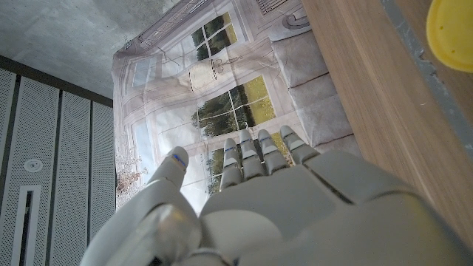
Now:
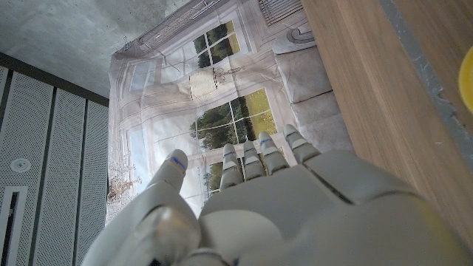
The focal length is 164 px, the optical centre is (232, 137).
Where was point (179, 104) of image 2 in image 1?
[180, 96]
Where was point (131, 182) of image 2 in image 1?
[138, 174]
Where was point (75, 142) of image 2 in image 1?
[83, 140]
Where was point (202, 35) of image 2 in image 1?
[200, 29]
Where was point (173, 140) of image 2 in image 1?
[176, 130]
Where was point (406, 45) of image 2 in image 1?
[390, 14]
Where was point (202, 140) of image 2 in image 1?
[203, 129]
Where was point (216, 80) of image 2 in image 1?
[215, 71]
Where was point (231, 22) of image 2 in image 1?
[227, 13]
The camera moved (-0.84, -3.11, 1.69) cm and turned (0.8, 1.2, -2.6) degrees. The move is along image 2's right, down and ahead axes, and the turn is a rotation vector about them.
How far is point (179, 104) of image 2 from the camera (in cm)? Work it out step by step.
Match in image 1: (180, 96)
Lens distortion: small
Without the rotation = (180, 96) rotated by (-0.8, -1.2, 2.6) degrees = (178, 96)
Disparity in y = 96 - 104 = -8 px, too small to triangulate
Estimated depth ≈ 61.4 cm
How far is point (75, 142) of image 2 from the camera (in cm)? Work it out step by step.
Match in image 1: (83, 140)
Lens distortion: small
Without the rotation = (83, 140) rotated by (-0.8, -1.2, 2.6) degrees = (77, 135)
Disparity in y = 135 - 142 = -7 px, too small to triangulate
Estimated depth ≈ 114.5 cm
